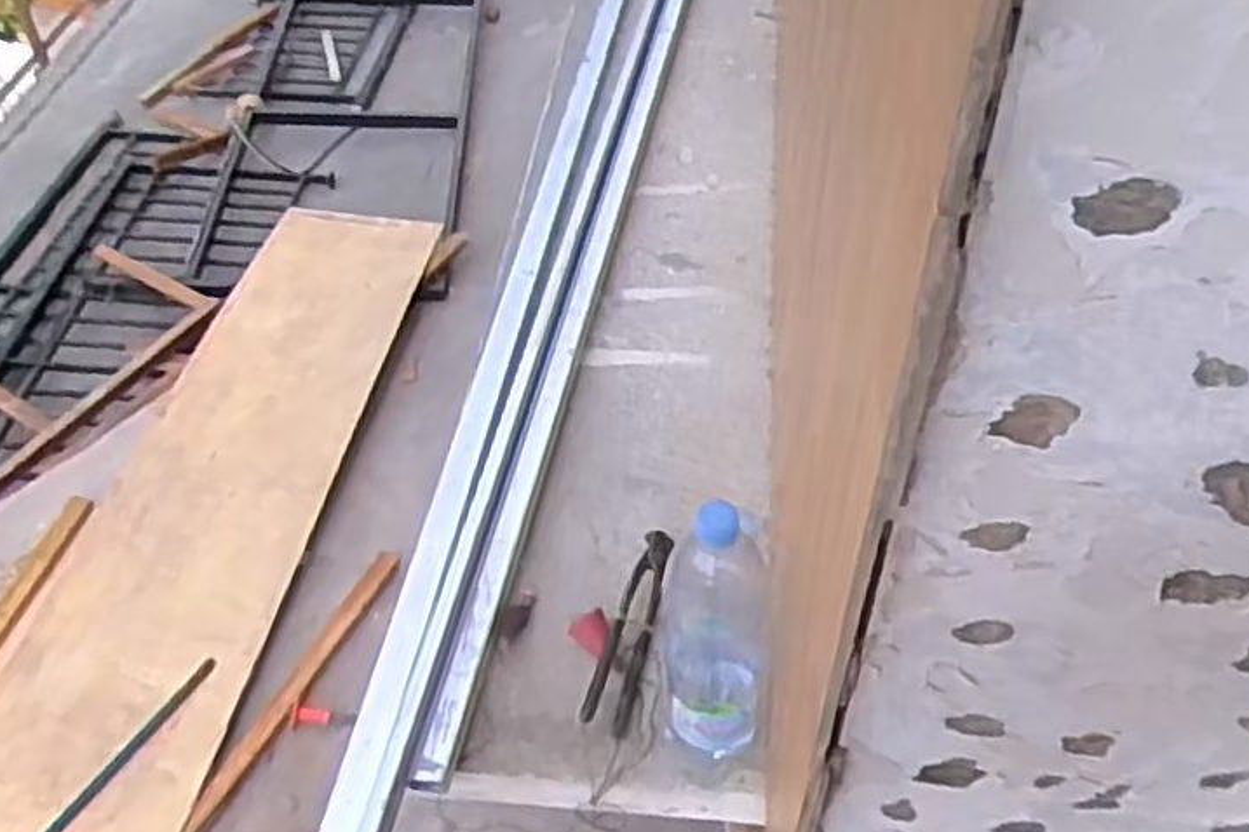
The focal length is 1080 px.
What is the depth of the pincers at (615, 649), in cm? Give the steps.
Opposite edges: (660, 530), (613, 736)
Real span ≈ 21.7 cm
Span in pixels = √((660 - 613)² + (736 - 530)²) = 211 px
Depth = focal length · real span / span in pixels = 1080 · 21.7 / 211 = 111.1 cm
